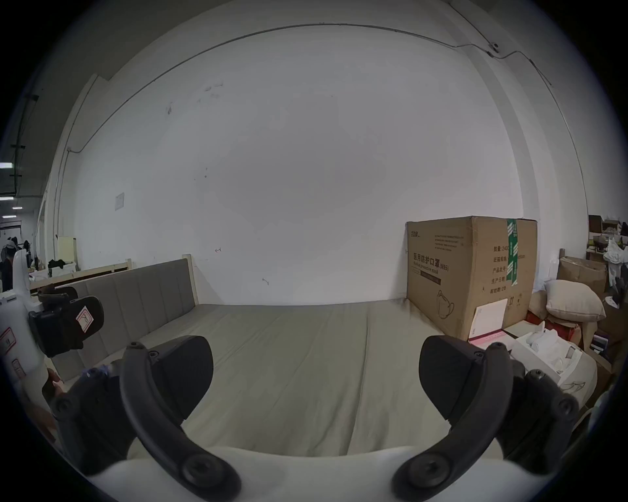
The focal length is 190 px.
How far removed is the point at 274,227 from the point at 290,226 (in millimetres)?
103

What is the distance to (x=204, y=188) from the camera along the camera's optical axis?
1143mm

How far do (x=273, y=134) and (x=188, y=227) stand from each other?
900 mm

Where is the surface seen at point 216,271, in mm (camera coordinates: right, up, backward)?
(-685, -139, -1192)

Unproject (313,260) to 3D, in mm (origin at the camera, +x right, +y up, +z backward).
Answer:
(-1, -59, -1144)

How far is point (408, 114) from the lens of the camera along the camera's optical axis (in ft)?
3.233

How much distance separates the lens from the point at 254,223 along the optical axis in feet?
3.756

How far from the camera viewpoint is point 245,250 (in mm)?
1164

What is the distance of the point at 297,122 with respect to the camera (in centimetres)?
105.9

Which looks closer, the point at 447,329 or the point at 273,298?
the point at 447,329

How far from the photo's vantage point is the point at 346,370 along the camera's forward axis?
0.521 m

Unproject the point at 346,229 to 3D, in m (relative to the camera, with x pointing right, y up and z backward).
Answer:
(0.200, 0.135, -1.114)

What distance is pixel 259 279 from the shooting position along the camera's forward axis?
1.176 metres

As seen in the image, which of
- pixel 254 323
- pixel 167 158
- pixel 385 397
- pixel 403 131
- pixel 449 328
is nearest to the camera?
pixel 385 397

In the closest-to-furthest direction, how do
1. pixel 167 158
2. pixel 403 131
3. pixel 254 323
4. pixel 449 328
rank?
pixel 449 328 → pixel 254 323 → pixel 403 131 → pixel 167 158

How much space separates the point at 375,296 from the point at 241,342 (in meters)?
0.837

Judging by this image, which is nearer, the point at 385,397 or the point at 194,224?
the point at 385,397

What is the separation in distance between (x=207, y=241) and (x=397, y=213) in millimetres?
1296

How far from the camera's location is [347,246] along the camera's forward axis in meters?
1.123

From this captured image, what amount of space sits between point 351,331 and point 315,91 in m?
1.556

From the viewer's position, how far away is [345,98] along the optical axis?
101.5cm

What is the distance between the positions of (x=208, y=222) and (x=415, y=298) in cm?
144.7

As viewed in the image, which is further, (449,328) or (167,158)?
(167,158)
